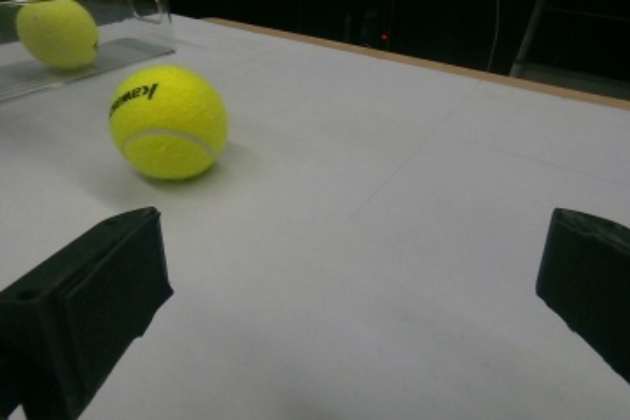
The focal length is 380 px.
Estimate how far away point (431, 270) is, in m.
0.184
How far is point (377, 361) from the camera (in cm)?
14.6
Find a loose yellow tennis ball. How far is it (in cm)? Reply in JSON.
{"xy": [167, 123], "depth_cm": 19.9}
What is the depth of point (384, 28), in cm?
188.1
